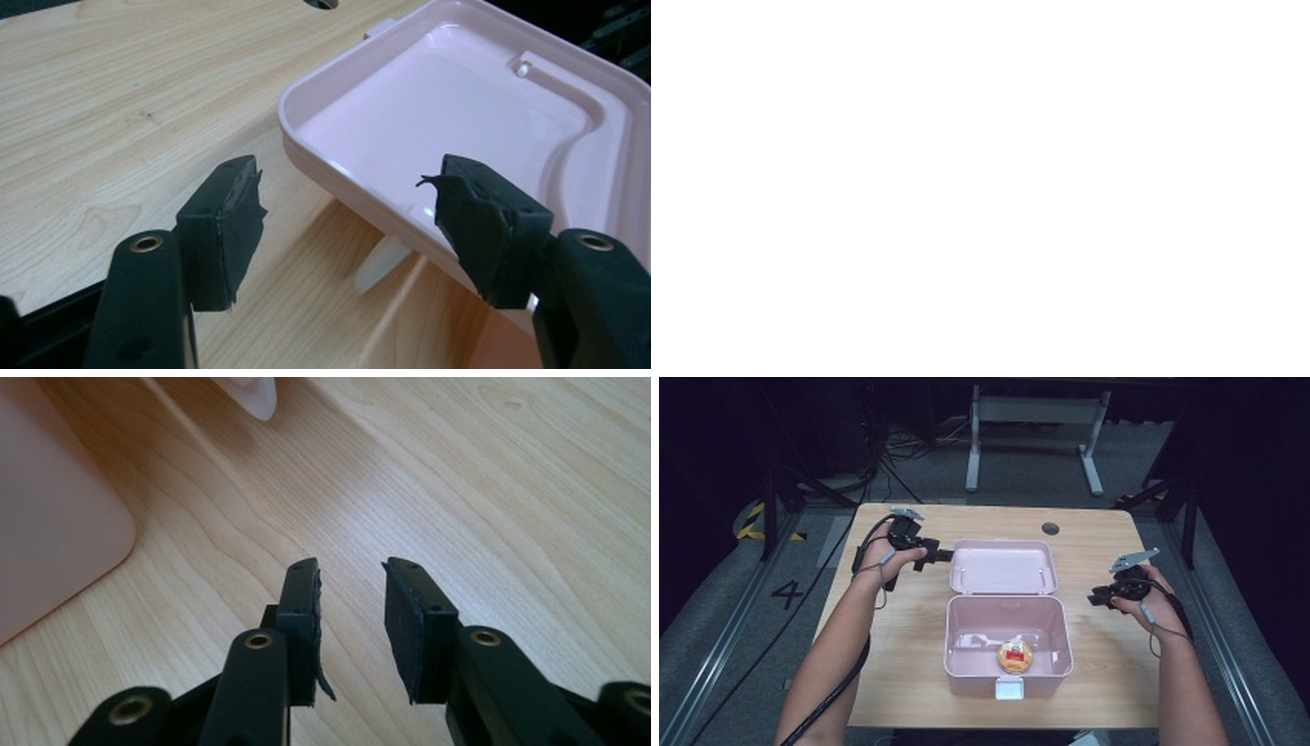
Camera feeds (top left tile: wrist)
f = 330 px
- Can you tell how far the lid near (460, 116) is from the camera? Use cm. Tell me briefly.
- The lid near (460, 116) sits 21.2 cm from the camera.
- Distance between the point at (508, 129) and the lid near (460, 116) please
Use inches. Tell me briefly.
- The Euclidean distance from the point at (508, 129) to the lid near (460, 116) measures 1.3 in.
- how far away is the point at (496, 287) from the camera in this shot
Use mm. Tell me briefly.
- The camera sees the point at (496, 287) at a depth of 77 mm.
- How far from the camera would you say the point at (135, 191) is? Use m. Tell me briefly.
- In this image, the depth of the point at (135, 191) is roughly 0.205 m.
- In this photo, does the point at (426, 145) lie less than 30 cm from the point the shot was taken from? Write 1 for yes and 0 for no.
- 1
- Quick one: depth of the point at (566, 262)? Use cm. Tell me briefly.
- The depth of the point at (566, 262) is 6.4 cm.
